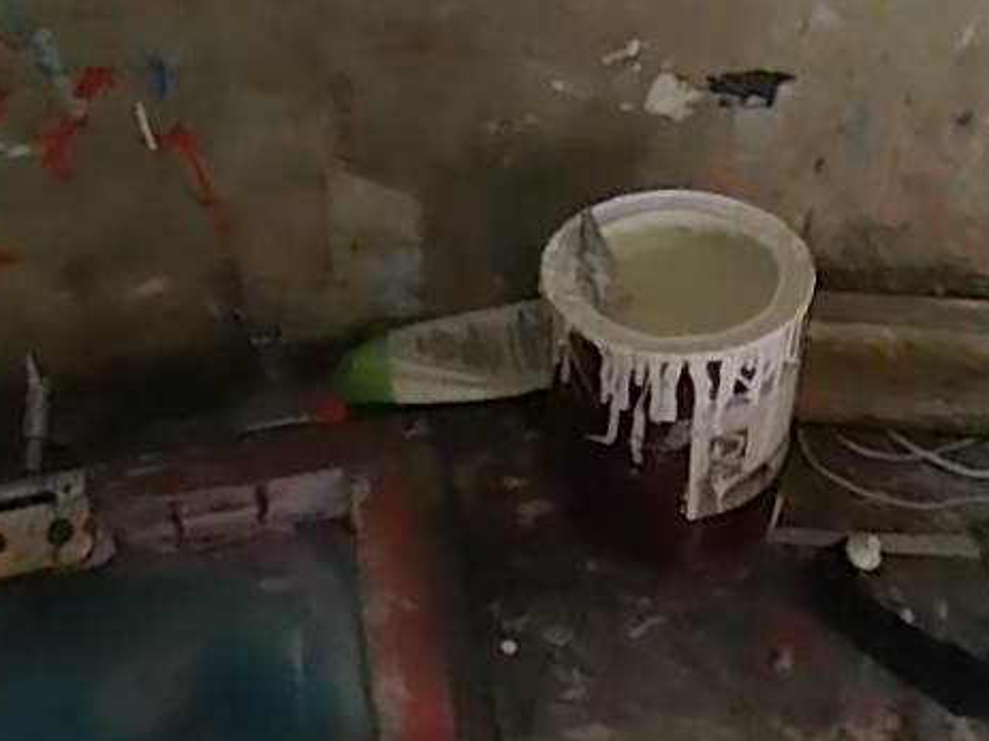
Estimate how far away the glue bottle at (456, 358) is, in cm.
68.0
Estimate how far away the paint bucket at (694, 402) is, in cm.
56.5
